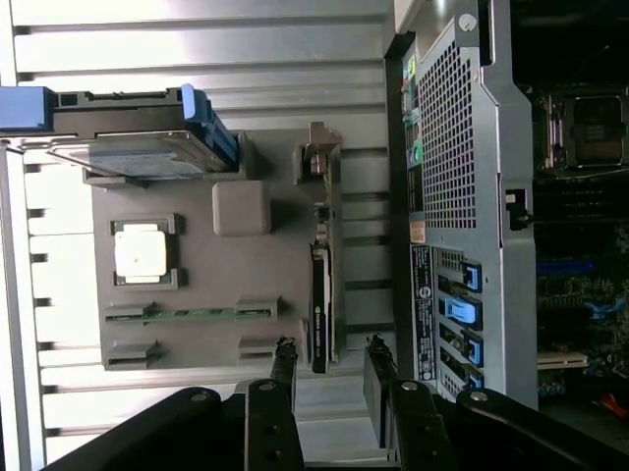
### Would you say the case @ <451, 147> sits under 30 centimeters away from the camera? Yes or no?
yes

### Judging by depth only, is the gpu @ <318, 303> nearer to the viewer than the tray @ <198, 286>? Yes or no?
yes

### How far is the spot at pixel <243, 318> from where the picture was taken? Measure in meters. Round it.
0.32 meters

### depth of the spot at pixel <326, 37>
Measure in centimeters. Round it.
34 centimeters

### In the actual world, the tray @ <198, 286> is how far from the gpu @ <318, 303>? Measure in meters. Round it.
0.13 meters

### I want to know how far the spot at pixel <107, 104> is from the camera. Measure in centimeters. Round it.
19 centimeters

